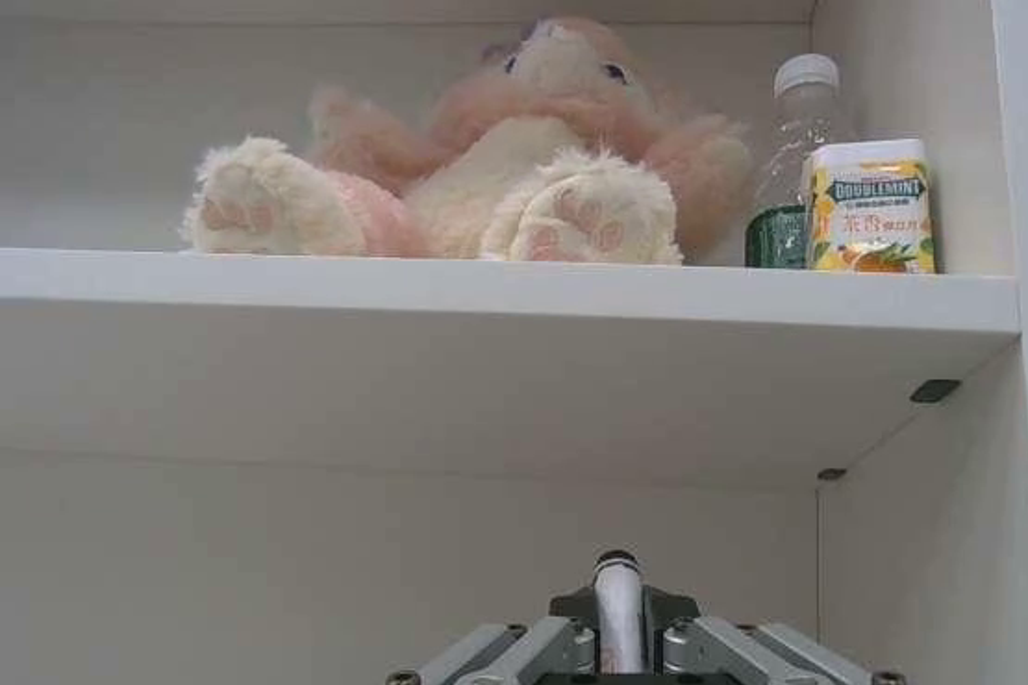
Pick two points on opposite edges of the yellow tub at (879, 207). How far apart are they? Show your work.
Actual size ≈ 4.5 cm
Opposite edges: (804, 214), (930, 204)
Size in the image = √((930 − 804)² + (214 − 204)²) = 126 px
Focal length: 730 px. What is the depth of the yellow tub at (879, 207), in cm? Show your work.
Depth = focal length × actual size ÷ size in the image = 730 × 4.5 ÷ 126 = 26.1 cm
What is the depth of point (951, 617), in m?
0.243
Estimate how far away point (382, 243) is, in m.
0.289
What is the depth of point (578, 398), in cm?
29.0
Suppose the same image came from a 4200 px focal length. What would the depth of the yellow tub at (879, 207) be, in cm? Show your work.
Depth = focal length × actual size ÷ size in the image = 4200 × 4.5 ÷ 126 = 150.0 cm
